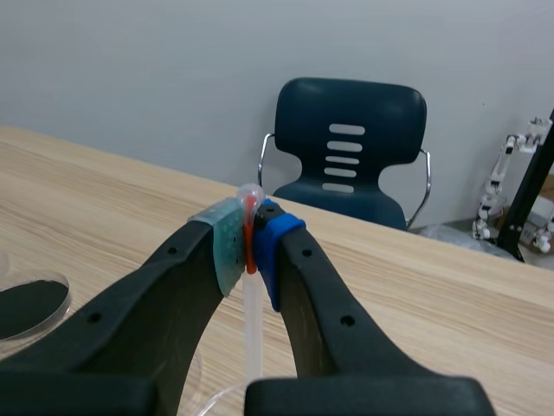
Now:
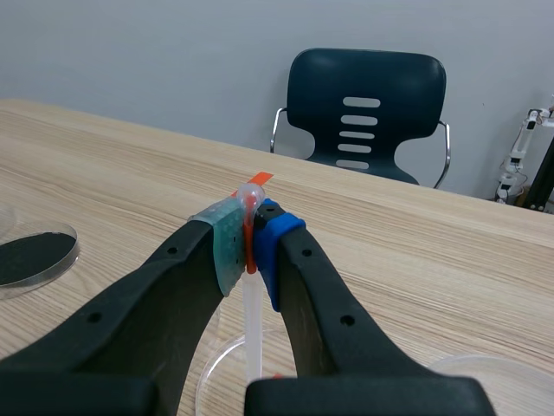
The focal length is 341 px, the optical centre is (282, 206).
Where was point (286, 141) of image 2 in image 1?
[274, 166]
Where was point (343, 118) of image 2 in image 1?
[329, 144]
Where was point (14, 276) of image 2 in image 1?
[9, 329]
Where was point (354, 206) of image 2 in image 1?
[332, 252]
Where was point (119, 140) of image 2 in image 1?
[109, 176]
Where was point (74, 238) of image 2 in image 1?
[66, 287]
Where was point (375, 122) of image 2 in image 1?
[360, 148]
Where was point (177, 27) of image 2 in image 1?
[168, 54]
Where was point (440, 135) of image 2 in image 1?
[421, 163]
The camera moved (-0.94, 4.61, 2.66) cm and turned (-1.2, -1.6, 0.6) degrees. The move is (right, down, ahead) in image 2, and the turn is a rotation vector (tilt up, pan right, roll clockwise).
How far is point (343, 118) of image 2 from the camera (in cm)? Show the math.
Same point in image 1: (329, 144)
Lens distortion: small
With the camera's turn undone = (329, 144) rotated by (1.2, 1.6, -0.6) degrees = (338, 136)
Parallax in y = 136 - 118 = 18 px
Pixels from centre = 136 - 206 = -70 px
Depth = (focal length · move down - pixels from centre · move ahead) / parallax = (341 · 4.61 - (-70) · 2.66) / 18 = (1572.01 - (-186.2)) / 18 = 1758.21 / 18 = 97.7 cm
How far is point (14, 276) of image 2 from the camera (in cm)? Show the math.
Same point in image 1: (9, 329)
Lens distortion: too large to triangulate
Depth ≈ 27.1 cm
